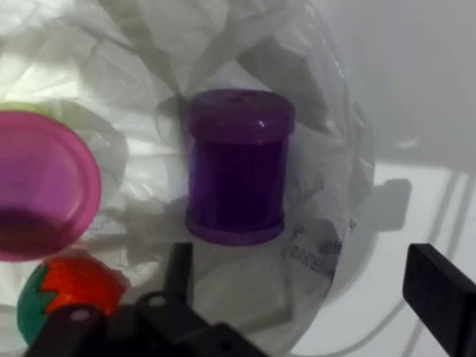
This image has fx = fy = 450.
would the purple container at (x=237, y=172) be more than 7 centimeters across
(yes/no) No
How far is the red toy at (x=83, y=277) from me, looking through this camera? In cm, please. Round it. ~20 centimeters
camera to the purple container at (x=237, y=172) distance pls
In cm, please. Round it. ~19 centimeters
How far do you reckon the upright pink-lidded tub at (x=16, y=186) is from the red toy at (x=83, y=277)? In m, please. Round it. ~0.07 meters
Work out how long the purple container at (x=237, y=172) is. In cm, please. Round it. ~7 centimeters
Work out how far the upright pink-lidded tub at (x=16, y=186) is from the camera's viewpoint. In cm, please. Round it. ~15 centimeters
